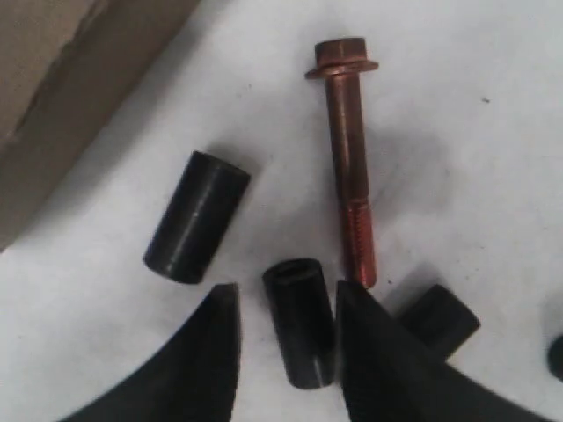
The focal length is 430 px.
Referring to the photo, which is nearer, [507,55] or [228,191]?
[228,191]

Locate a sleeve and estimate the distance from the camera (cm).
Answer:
(301,338), 11.4 cm

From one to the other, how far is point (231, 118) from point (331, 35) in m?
0.034

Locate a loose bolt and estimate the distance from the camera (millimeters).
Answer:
(347,167), 114 millimeters

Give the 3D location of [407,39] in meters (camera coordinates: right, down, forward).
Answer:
(0.034, -0.042, 0.119)

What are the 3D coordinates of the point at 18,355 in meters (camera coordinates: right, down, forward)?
(-0.069, 0.043, 0.114)

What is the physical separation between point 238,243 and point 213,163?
0.027m

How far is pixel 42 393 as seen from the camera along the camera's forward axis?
11.6cm

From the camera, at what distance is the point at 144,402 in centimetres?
6.6

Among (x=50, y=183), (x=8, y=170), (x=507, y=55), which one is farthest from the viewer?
(x=507, y=55)

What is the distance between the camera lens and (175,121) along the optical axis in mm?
113

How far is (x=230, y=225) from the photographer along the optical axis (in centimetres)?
12.0

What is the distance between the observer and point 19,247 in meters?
0.110

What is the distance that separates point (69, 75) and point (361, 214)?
0.249ft

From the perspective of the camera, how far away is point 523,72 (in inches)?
4.98

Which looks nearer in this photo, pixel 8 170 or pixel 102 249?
pixel 8 170

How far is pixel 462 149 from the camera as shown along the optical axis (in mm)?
127

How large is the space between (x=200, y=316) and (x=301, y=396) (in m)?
0.054

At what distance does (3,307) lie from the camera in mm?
112
